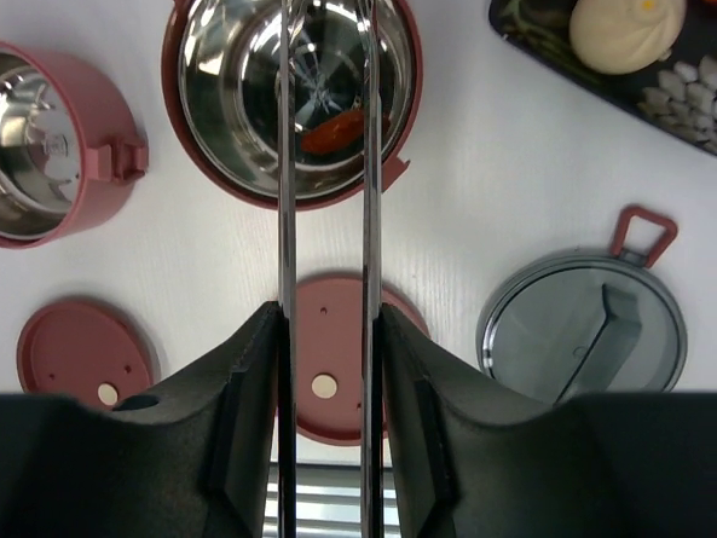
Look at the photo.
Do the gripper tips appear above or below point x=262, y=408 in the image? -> Above
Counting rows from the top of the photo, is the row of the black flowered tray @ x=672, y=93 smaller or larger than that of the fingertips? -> Smaller
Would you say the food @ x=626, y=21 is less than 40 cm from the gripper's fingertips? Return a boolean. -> True
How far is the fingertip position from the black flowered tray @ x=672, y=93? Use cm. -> Approximately 28.3 cm
